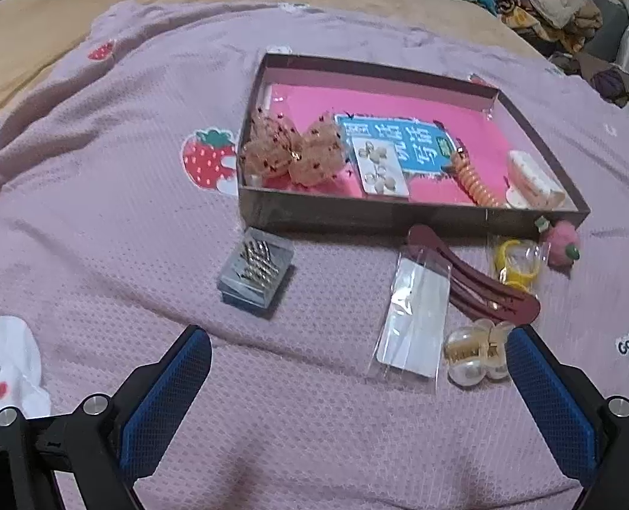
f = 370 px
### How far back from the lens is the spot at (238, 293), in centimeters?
Looks like 20.4 cm.

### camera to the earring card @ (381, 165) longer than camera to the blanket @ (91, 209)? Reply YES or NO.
YES.

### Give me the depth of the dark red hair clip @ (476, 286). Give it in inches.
I'd say 9.0 in.

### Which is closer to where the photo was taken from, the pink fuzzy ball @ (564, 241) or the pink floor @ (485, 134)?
The pink fuzzy ball is closer to the camera.

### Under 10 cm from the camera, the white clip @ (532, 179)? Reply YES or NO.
NO.

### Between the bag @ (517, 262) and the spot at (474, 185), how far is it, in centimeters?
Looks like 8.4 cm.

